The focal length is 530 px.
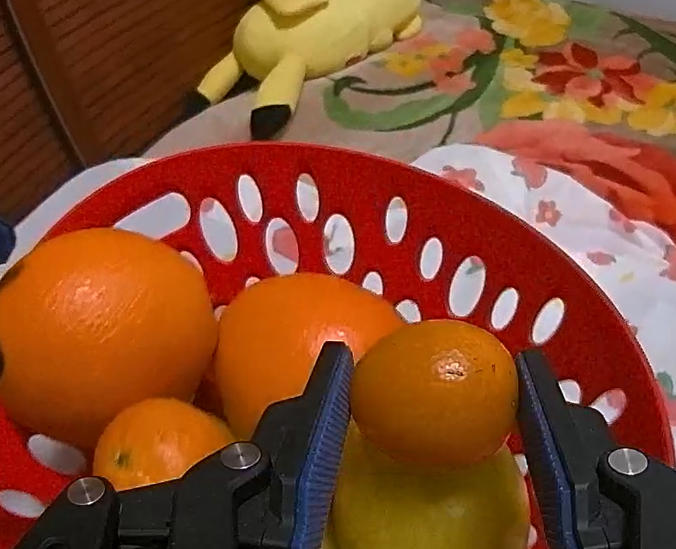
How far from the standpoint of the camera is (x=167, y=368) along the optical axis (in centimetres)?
16.7

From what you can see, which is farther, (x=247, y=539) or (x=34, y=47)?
(x=34, y=47)

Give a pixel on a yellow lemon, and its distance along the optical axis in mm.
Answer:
[438, 537], 123 mm

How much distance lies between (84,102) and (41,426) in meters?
0.757

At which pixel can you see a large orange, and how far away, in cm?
[103, 331], 15.3 cm

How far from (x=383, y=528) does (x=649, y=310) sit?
0.403 meters

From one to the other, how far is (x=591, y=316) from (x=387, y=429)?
0.083m

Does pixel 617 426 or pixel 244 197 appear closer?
pixel 617 426

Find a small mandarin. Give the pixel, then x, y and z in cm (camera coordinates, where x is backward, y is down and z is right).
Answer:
(435, 393), at (-10.3, 2.4, 1.9)

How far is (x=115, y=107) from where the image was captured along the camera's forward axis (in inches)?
32.19

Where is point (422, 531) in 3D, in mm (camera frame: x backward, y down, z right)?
(-125, 67, 19)

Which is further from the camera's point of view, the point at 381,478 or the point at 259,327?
the point at 259,327

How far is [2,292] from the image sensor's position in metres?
0.158

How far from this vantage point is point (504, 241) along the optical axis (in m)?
0.185

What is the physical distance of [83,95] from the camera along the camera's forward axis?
0.760 m

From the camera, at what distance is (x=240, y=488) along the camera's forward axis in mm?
77

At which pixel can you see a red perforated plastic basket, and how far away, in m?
[447, 202], 0.201 m

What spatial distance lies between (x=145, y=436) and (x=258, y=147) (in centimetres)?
13.4

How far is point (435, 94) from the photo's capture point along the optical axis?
0.880m

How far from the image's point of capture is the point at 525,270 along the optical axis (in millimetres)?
179

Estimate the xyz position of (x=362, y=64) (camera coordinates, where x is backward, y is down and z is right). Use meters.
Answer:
(-0.921, -0.384, 0.038)
